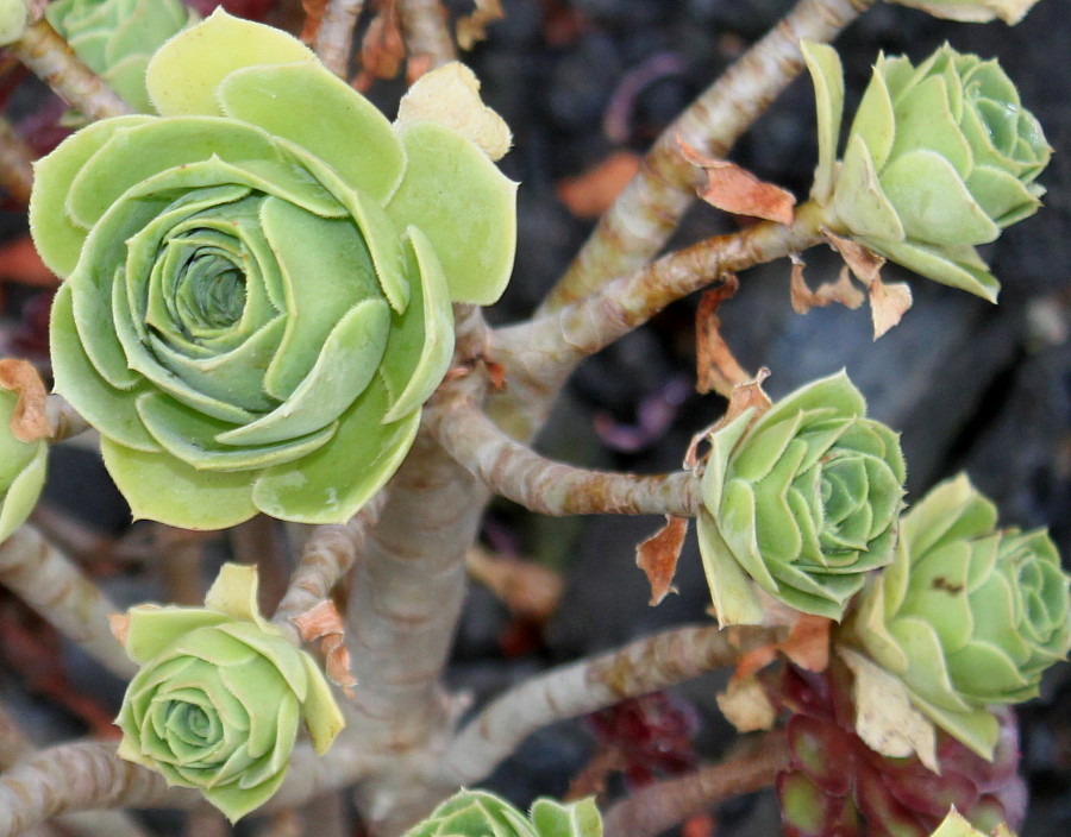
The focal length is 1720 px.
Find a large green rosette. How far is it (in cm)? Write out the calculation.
Position in the image: (262, 279)
Opposite edges: (208, 526), (308, 51)
Apparent size = √((308 - 208)² + (526 - 51)²) = 485 px
Actual size ≈ 10.5 cm
Distance = focal length · actual size / apparent size = 1720 · 10.5 / 485 = 37.2 cm
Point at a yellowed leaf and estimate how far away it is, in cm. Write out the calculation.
Position in the image: (888, 713)
Opposite edges: (840, 647), (934, 772)
Apparent size = √((934 - 840)² + (772 - 647)²) = 156 px
Actual size ≈ 4.2 cm
Distance = focal length · actual size / apparent size = 1720 · 4.2 / 156 = 46.3 cm
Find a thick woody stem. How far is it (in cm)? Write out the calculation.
Position in the image: (587, 693)
Opposite edges: (444, 757), (775, 629)
Apparent size = √((775 - 444)² + (757 - 629)²) = 355 px
Actual size ≈ 10.8 cm
Distance = focal length · actual size / apparent size = 1720 · 10.8 / 355 = 52.3 cm
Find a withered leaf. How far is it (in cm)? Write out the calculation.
Position in the image: (714, 344)
Opposite edges: (718, 392), (722, 277)
Apparent size = √((722 - 718)² + (392 - 277)²) = 115 px
Actual size ≈ 3.0 cm
Distance = focal length · actual size / apparent size = 1720 · 3.0 / 115 = 44.9 cm
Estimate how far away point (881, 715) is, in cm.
45.7
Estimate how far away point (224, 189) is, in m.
0.367
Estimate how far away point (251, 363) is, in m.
0.364
